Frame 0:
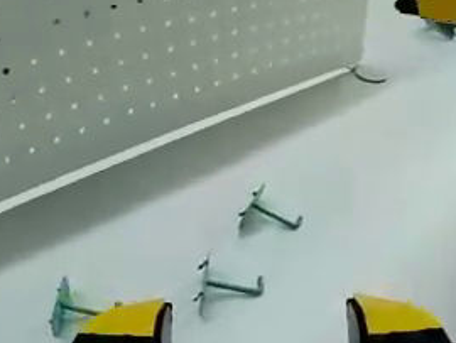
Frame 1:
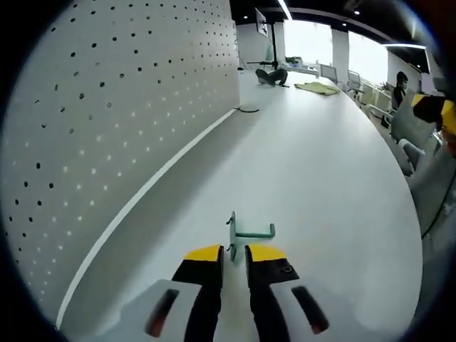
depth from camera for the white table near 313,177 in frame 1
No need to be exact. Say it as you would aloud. one hundred seventy-seven millimetres
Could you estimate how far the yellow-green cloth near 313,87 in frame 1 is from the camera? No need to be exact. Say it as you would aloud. five hundred ninety-four millimetres
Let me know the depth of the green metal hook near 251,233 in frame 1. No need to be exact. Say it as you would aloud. one hundred twenty-nine millimetres
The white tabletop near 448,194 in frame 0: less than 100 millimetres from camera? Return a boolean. false
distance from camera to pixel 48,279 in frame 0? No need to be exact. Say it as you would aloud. two hundred forty-three millimetres
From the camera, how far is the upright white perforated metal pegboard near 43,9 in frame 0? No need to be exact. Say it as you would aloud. two hundred thirty-seven millimetres
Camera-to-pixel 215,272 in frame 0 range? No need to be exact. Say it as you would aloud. two hundred forty-nine millimetres
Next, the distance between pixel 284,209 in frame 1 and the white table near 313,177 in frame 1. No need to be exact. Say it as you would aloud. sixty-seven millimetres
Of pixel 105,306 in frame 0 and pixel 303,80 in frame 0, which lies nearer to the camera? pixel 105,306 in frame 0
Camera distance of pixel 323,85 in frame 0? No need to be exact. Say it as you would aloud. four hundred seventy-nine millimetres
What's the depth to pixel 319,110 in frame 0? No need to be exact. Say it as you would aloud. four hundred twenty-three millimetres
